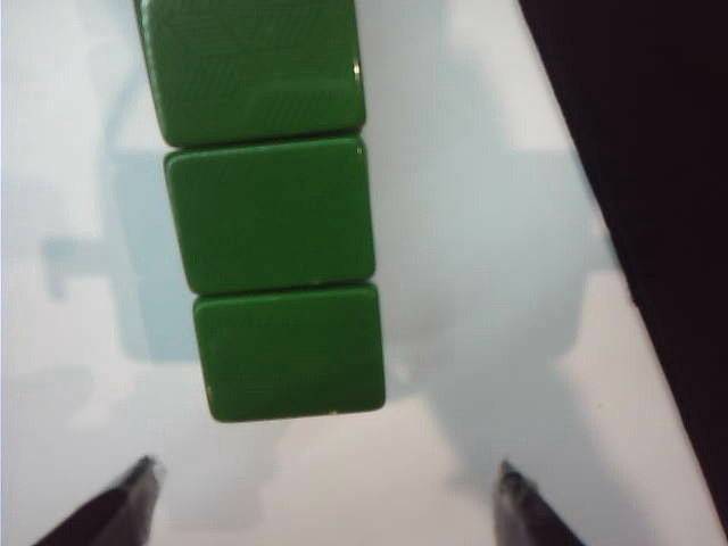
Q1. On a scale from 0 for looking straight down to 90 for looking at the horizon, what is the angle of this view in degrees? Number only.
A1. 16

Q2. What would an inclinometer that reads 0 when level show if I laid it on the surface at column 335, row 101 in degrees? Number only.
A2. 2

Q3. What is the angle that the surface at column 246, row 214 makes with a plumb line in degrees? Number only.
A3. 89

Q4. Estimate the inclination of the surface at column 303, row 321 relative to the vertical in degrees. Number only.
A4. 90

